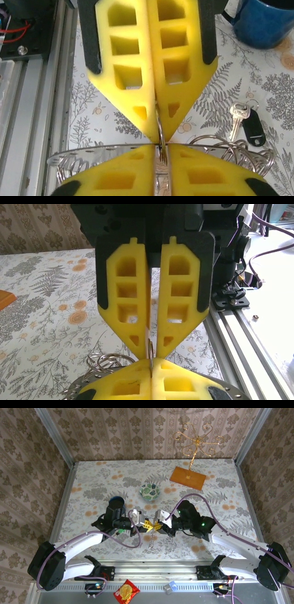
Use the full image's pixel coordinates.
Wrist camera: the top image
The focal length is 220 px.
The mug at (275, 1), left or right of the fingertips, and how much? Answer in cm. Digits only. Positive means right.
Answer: 18
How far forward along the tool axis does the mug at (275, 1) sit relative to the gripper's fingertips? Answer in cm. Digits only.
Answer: 29
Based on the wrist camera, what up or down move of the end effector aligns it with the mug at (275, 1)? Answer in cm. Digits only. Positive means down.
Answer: -2
